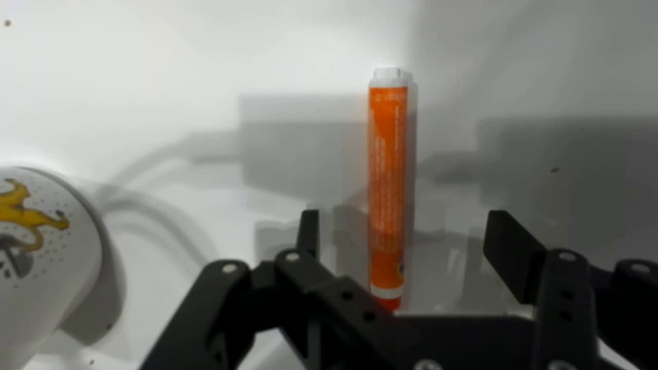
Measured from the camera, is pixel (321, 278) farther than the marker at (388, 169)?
no
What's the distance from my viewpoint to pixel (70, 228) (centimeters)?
Close to 16 cm.
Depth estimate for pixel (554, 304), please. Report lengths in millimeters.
It's about 90 mm away.
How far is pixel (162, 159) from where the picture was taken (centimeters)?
Maybe 17 cm.
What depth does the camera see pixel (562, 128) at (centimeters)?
The camera is 17 cm from pixel (562, 128).
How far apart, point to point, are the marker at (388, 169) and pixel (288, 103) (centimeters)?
~5 cm
